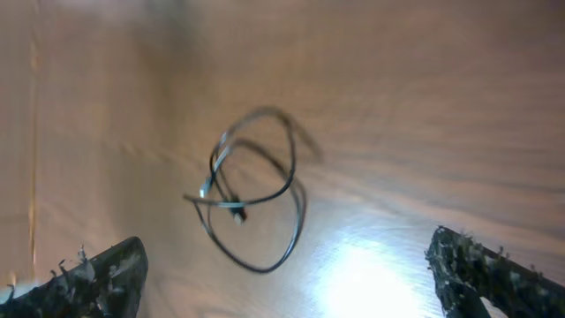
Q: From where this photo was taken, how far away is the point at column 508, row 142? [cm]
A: 22.2
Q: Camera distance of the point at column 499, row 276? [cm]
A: 6.5
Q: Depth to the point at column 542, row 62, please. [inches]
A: 8.2
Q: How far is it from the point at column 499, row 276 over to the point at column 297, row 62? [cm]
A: 29.0
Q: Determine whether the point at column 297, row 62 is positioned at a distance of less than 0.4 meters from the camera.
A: yes
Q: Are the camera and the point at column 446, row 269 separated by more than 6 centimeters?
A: yes
